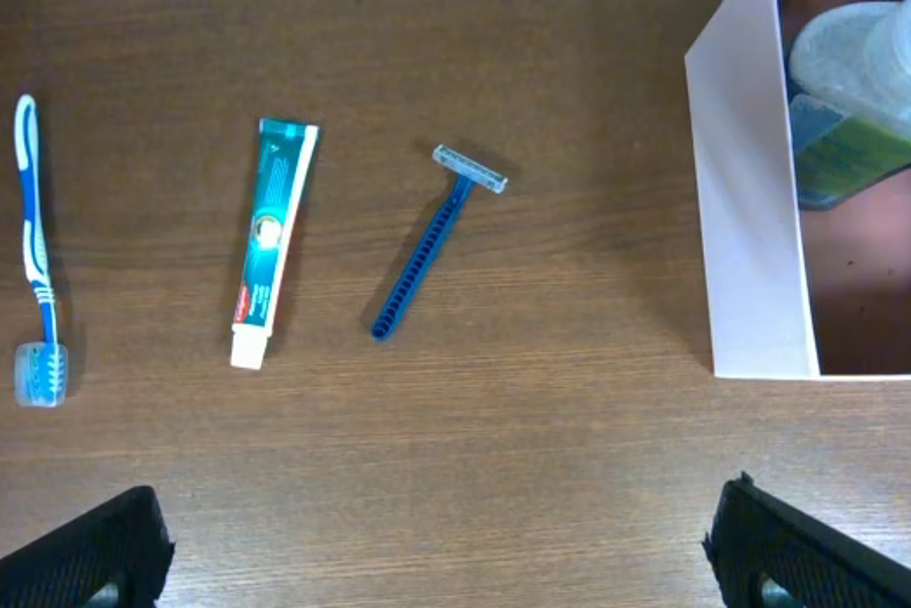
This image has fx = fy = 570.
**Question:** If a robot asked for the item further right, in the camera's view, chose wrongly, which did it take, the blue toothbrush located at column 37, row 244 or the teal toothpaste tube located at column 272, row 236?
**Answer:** the blue toothbrush

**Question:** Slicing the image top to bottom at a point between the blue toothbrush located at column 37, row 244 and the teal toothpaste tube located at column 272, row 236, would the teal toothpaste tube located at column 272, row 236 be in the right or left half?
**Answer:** right

